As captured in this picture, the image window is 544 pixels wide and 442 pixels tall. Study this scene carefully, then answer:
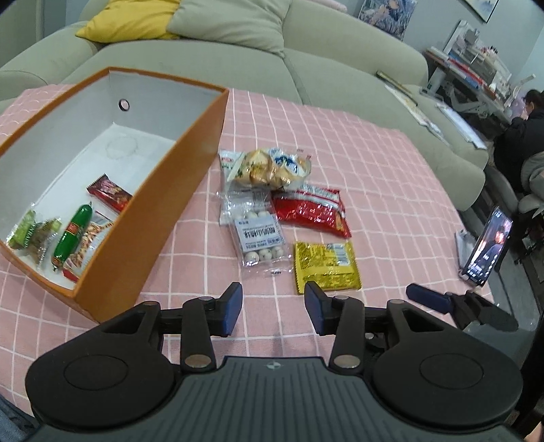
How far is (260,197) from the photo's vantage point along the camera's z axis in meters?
0.33

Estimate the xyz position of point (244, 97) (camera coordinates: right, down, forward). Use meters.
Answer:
(-0.068, -0.302, 0.535)

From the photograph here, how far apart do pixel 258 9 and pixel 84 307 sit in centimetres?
108.4

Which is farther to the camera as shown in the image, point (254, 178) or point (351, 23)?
point (351, 23)

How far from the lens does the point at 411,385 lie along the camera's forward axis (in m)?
0.04

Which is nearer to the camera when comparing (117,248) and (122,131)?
(117,248)

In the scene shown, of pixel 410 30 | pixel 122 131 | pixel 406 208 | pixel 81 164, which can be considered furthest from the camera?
pixel 410 30

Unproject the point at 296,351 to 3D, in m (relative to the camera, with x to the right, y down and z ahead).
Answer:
(0.025, 0.133, 0.246)

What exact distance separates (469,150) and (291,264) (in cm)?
109.6

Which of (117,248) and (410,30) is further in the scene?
(410,30)

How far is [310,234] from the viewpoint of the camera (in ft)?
1.13

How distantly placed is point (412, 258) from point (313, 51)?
43.03 inches

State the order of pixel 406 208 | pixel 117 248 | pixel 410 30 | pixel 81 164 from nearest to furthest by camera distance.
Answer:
1. pixel 117 248
2. pixel 81 164
3. pixel 406 208
4. pixel 410 30

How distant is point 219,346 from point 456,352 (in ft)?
0.72

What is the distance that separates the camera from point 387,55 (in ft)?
3.50

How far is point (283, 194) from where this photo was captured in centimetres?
34.7

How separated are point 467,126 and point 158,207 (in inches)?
56.36

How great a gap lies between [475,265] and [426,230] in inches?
5.17

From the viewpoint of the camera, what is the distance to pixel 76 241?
0.22m

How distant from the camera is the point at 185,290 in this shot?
0.819 feet

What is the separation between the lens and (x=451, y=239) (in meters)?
0.45

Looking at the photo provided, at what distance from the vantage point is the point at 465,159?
88.4 centimetres

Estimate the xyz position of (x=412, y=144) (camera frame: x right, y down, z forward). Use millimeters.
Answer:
(437, -260, 680)
